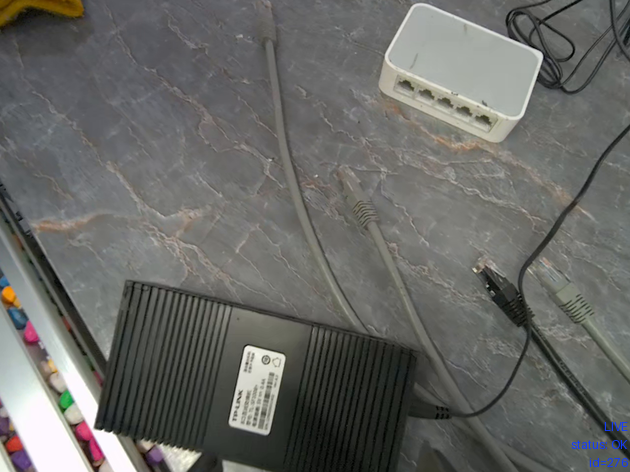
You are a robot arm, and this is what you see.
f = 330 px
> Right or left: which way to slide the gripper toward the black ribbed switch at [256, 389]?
left
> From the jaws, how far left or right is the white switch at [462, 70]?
10.4 cm right
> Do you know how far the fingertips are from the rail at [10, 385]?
19.4 cm
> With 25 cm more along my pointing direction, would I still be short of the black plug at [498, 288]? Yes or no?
no
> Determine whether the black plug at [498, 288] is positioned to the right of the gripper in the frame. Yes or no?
yes
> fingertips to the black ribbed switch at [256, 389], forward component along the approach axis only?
6.1 cm
